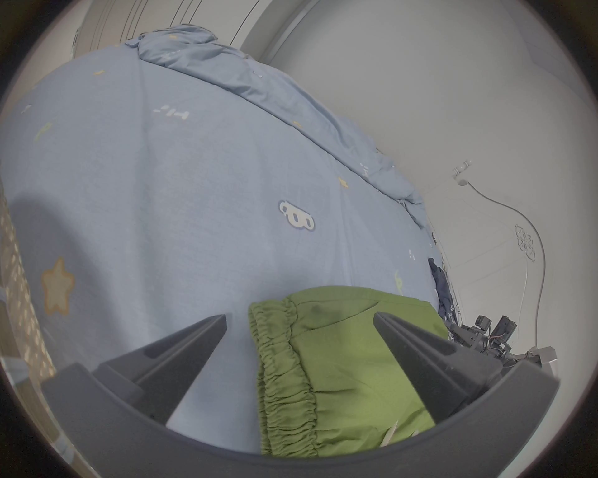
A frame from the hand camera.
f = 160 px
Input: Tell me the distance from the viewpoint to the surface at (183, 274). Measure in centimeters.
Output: 9 centimeters.
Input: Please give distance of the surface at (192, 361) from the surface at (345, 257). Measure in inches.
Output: About 8 inches, straight-line.
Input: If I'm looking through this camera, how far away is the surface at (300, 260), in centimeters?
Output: 16 centimeters from the camera.
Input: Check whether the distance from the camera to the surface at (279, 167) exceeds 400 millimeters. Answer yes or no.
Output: No.
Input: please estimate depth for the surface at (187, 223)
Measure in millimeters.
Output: It's 111 millimeters away.
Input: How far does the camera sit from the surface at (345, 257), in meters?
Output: 0.21 meters, roughly.
